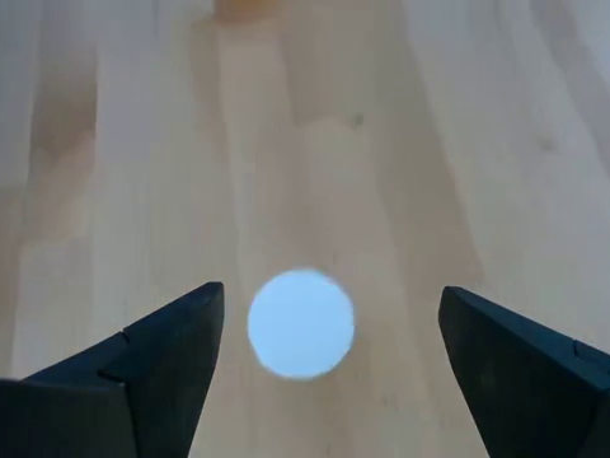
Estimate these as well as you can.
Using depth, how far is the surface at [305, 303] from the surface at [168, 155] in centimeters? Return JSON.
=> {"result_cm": 16.3}
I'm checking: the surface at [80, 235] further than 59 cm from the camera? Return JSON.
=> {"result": false}
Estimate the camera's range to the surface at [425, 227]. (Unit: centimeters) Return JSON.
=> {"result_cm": 25.5}
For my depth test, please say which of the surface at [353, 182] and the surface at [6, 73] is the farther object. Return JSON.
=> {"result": "surface at [6, 73]"}
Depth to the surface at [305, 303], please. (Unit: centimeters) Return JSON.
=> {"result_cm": 17.6}
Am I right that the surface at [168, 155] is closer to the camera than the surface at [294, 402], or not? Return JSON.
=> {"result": false}
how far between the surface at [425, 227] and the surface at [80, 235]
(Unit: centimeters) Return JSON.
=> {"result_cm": 22.0}
